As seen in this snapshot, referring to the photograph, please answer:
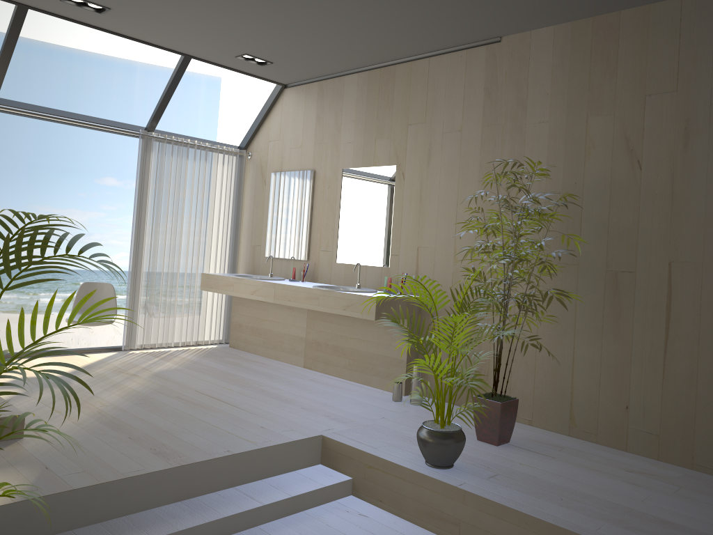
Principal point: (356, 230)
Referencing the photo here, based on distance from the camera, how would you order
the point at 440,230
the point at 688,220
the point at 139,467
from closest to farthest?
the point at 139,467 < the point at 688,220 < the point at 440,230

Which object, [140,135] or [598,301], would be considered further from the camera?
[140,135]

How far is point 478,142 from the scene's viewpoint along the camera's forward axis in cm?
464

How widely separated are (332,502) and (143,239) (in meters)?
3.45

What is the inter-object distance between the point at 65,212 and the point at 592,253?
13859 mm

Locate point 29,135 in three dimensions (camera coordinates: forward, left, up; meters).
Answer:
(14.44, 7.66, 2.23)

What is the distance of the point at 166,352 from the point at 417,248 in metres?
2.71

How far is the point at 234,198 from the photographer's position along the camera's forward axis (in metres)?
6.57

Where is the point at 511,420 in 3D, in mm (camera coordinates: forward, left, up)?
(3728, -937, -1148)

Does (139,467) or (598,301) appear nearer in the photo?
(139,467)

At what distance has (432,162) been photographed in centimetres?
494

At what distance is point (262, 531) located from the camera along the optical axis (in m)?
2.94

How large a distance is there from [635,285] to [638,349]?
1.27ft

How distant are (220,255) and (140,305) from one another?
3.17ft

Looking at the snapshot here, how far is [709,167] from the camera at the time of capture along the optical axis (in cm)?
353

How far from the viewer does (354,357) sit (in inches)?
205

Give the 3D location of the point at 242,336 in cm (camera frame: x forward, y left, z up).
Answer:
(633, 117, -108)

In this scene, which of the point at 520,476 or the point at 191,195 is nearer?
the point at 520,476

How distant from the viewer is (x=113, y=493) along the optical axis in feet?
9.03

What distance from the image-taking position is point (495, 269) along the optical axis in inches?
134

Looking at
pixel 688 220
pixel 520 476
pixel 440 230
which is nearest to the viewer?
pixel 520 476

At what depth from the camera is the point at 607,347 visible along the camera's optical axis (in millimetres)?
3858

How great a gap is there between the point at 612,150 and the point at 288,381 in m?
3.01
